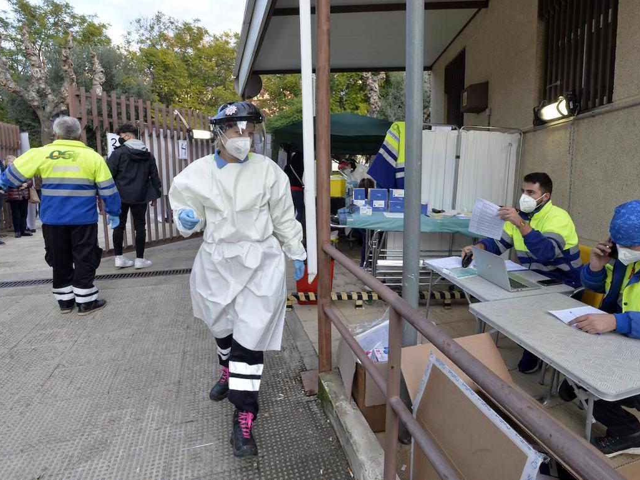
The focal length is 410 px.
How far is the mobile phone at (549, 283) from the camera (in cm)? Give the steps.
Edge pixels: (536, 281), (563, 283)
Real size across the view ≈ 18.3 cm
Size in pixels = √((563 - 536)² + (283 - 281)²) = 27 px
Depth = focal length · real size / size in pixels = 410 · 18.3 / 27 = 277.9 cm
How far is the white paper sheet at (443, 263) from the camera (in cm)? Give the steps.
Edge pixels: (424, 264), (461, 260)
Real size across the view ≈ 29.8 cm
Size in pixels = √((461 - 424)² + (264 - 260)²) = 37 px
Depth = focal length · real size / size in pixels = 410 · 29.8 / 37 = 330.2 cm
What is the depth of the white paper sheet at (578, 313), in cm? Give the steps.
Edge pixels: (555, 317), (602, 311)
Real size across the view ≈ 24.9 cm
Size in pixels = √((602 - 555)² + (317 - 311)²) = 47 px
Depth = focal length · real size / size in pixels = 410 · 24.9 / 47 = 217.2 cm
